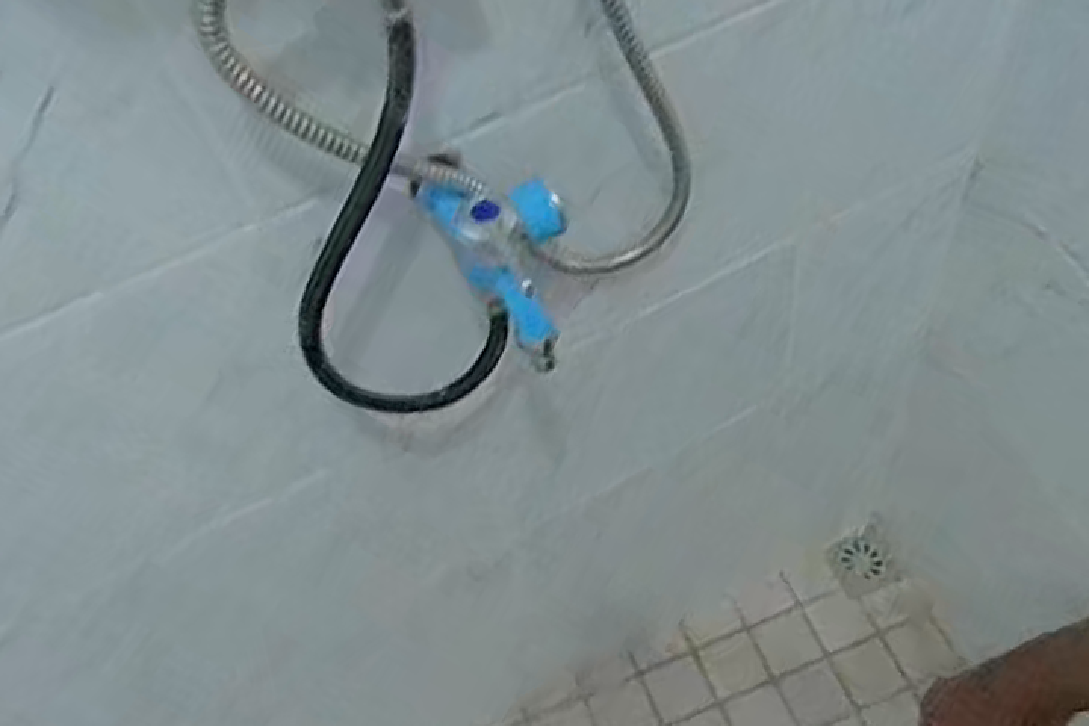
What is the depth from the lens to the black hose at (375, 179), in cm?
56.7
